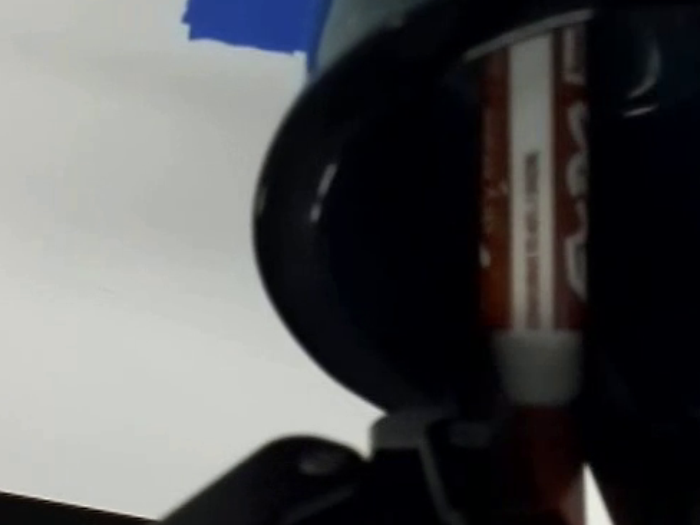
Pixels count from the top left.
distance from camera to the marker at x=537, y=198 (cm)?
15.9 cm
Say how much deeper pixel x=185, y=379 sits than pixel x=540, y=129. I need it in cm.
17.3 cm
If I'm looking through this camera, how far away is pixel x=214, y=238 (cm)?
28.3 cm
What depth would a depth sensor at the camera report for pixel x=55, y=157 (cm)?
26.6 cm
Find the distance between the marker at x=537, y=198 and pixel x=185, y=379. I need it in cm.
19.6 cm
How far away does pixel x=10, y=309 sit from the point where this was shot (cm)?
31.3 cm
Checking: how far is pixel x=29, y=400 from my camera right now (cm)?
34.8 cm
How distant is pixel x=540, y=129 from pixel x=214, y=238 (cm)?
14.1 cm
